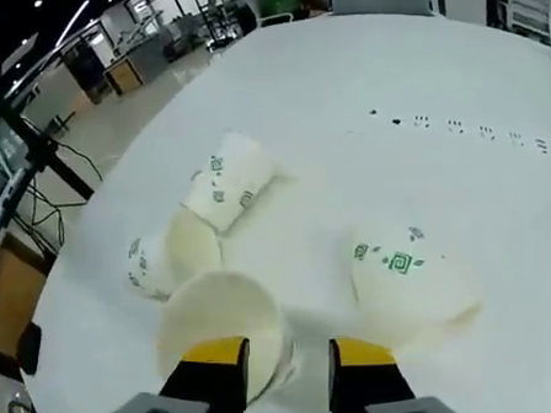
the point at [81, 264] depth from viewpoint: 31 centimeters
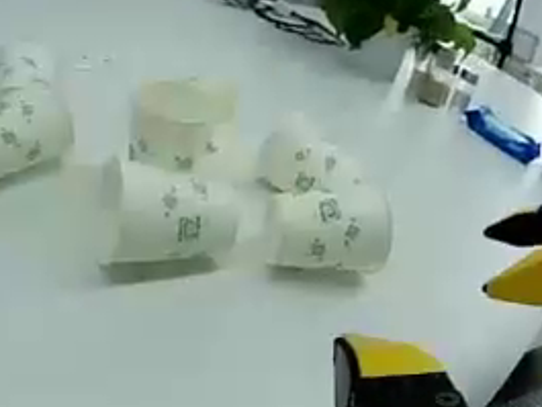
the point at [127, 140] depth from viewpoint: 42 centimeters
